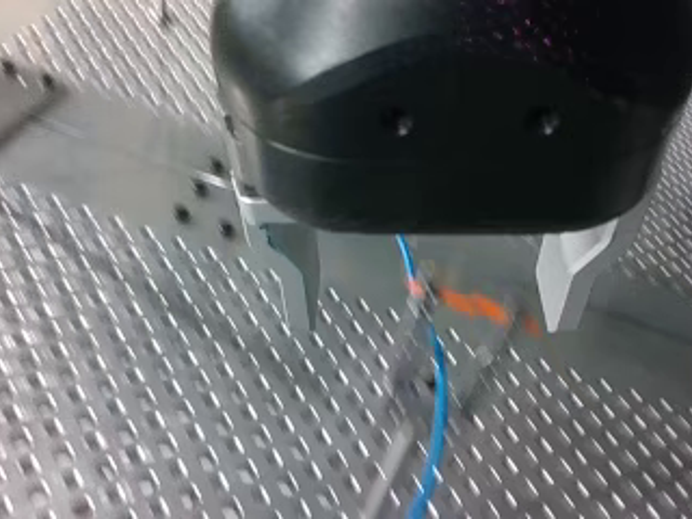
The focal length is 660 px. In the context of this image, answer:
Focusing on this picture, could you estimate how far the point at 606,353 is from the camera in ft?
1.405

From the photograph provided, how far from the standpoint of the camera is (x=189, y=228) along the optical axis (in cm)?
43.1

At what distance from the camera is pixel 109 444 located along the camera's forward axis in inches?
12.35

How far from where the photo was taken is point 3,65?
50.3 centimetres

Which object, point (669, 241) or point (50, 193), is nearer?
point (50, 193)

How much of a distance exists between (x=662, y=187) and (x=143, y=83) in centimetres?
47.1

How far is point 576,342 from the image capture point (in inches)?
16.95

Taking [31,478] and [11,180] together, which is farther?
[11,180]

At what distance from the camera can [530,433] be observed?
36.7 centimetres

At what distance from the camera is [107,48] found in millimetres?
566

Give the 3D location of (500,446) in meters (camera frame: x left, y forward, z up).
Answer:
(-0.085, 0.357, -0.103)

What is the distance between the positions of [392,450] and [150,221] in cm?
21.3

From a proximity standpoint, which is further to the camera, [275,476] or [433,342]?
[433,342]

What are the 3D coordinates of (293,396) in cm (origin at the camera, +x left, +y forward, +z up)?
(2.8, 35.4, -7.4)

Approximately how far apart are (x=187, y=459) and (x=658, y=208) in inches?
18.31

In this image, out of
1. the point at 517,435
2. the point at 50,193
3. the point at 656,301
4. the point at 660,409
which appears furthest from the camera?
the point at 656,301

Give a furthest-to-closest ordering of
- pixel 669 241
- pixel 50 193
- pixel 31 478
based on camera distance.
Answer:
pixel 669 241 > pixel 50 193 > pixel 31 478

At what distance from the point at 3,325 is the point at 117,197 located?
11.8cm

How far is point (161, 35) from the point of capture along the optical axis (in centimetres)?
60.3

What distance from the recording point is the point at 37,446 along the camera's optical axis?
0.306 meters

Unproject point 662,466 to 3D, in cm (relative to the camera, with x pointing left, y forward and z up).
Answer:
(-18.3, 36.9, -11.9)

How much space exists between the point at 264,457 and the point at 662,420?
0.804ft
